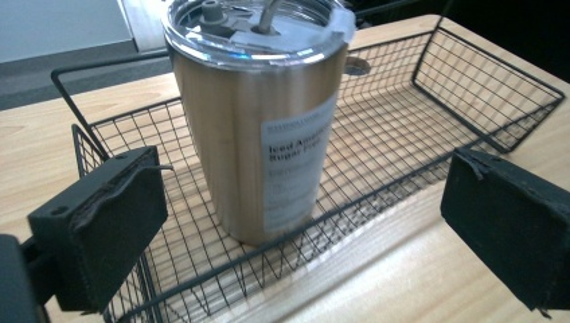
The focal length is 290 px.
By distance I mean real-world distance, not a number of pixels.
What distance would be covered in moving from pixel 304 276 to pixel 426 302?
0.089 meters

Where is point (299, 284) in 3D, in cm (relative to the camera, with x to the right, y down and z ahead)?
(1.0, 9.1, 21.5)

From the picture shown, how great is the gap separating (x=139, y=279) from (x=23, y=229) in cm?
12.0

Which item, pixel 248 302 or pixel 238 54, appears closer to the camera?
pixel 238 54

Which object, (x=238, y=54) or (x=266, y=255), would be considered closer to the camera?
(x=238, y=54)

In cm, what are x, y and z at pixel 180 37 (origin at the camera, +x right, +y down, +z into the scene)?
(-4.3, -5.1, 11.8)

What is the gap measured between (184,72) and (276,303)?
166mm

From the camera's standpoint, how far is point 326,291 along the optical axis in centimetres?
21.3

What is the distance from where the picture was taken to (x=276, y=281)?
216 mm

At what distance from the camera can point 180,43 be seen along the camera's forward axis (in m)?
0.117

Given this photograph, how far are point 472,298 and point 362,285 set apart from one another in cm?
8.0

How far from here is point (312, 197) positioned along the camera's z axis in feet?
0.678

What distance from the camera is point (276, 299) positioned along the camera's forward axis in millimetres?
209

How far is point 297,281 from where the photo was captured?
21.7 centimetres

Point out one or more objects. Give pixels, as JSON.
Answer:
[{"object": "steel tumbler", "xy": [258, 121]}, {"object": "black wire basket", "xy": [430, 115]}]

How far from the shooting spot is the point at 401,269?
22.4cm

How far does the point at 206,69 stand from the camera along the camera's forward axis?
0.114 metres
